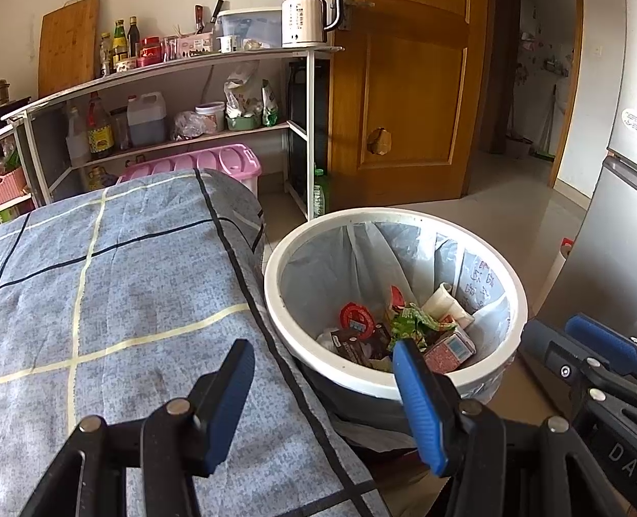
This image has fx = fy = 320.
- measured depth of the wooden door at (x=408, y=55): 107.7 centimetres
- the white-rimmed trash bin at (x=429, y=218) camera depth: 36.0 centimetres
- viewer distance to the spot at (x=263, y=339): 21.5 centimetres
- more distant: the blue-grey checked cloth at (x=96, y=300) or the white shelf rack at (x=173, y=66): the white shelf rack
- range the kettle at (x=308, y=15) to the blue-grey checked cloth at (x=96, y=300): 97.2 centimetres
